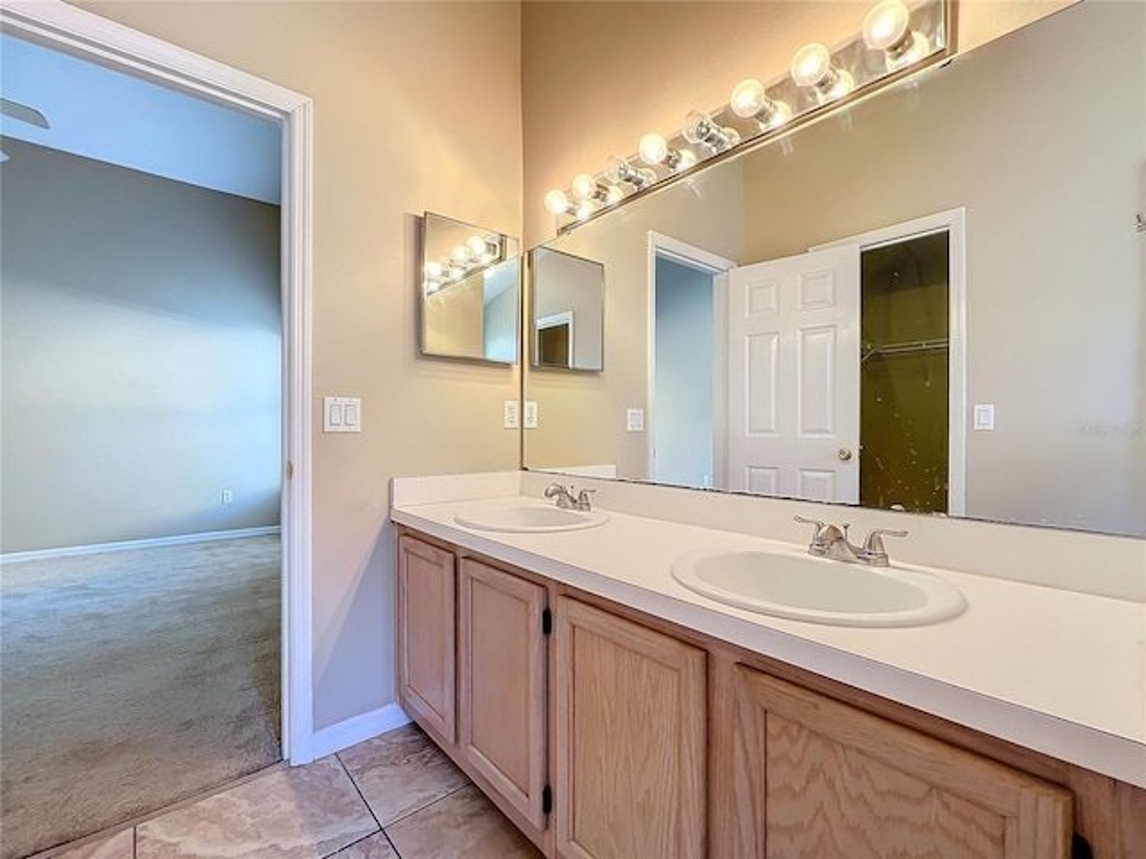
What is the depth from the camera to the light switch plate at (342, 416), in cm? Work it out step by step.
Edge pixels: (322, 414), (361, 414)
True size parallel to the image plane ≈ 12.6 cm
Size in the image = 361 - 322 = 39 px
Focal length ≈ 510 px
Depth = focal length · true size / size in the image = 510 · 12.6 / 39 = 164.8 cm
